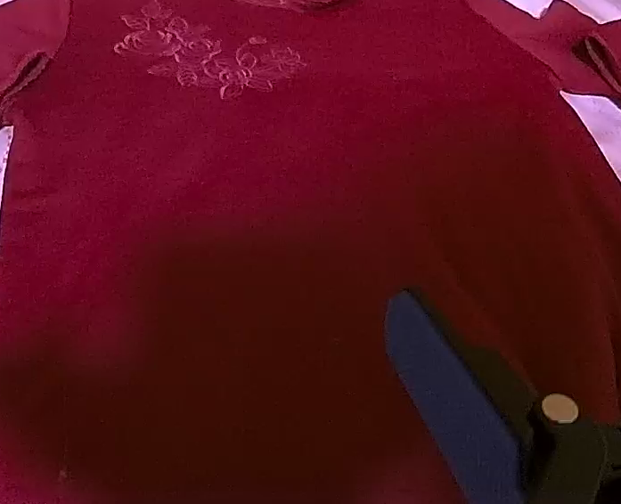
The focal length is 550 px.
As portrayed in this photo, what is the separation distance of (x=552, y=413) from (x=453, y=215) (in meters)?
0.24

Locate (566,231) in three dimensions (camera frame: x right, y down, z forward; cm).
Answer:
(16.3, -0.5, 32.0)

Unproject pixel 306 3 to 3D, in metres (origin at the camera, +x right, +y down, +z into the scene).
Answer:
(0.003, -0.210, 0.437)

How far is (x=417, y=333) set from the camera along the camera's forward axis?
0.365 feet

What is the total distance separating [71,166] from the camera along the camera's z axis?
0.951ft

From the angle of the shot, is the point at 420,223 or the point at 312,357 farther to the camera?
the point at 420,223

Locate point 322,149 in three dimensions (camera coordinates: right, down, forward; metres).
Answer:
(0.008, -0.062, 0.332)

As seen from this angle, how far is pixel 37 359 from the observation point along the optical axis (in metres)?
0.22

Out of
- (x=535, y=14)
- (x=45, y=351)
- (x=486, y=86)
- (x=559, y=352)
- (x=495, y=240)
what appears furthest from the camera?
(x=535, y=14)

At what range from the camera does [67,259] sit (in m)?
0.26

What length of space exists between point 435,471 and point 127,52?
0.34 m

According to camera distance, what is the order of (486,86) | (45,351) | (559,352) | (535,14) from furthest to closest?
(535,14) > (486,86) > (559,352) > (45,351)

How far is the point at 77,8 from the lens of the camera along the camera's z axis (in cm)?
38.0

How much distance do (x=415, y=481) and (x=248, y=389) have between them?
0.282 feet

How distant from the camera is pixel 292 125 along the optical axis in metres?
0.34

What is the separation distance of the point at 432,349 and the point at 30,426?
0.588ft

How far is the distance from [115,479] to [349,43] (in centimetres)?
35.5

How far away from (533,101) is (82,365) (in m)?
0.38

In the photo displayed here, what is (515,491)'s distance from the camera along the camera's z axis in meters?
0.07

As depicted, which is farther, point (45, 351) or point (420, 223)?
point (420, 223)

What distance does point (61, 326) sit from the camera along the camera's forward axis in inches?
9.25

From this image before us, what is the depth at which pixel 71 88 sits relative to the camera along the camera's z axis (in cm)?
32.8

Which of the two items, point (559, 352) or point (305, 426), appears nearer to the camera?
point (305, 426)
